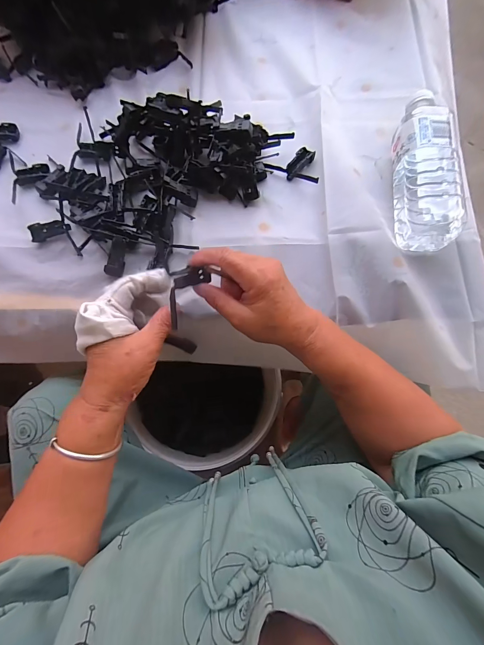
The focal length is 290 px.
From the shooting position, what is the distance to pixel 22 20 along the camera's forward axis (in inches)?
17.27

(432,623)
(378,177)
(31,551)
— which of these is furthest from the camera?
(378,177)

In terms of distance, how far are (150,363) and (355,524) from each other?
0.681 feet

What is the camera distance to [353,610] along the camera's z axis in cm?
16.1

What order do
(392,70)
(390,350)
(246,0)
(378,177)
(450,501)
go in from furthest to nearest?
(246,0) → (392,70) → (378,177) → (390,350) → (450,501)

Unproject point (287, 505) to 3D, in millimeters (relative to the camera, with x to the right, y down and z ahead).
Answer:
(37, 150, 235)

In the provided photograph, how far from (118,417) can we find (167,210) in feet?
0.784

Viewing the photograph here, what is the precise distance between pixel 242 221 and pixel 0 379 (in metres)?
0.832

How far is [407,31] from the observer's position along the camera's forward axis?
1.498ft

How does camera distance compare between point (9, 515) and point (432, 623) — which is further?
point (9, 515)

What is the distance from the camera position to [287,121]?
0.420 m

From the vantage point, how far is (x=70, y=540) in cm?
23.9

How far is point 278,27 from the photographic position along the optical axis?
46.4cm

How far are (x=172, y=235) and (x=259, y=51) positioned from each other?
0.343m

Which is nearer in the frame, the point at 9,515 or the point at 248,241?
the point at 9,515

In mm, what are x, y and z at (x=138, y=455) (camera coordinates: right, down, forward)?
(-142, 183, 395)

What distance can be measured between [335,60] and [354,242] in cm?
31.8

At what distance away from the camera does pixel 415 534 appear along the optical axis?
179mm

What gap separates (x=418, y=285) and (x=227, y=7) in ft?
1.832

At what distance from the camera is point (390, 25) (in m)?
0.456

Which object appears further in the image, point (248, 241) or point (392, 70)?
point (392, 70)

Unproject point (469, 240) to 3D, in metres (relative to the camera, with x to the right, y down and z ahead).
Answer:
(0.277, -0.100, 0.350)

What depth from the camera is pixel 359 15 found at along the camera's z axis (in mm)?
463
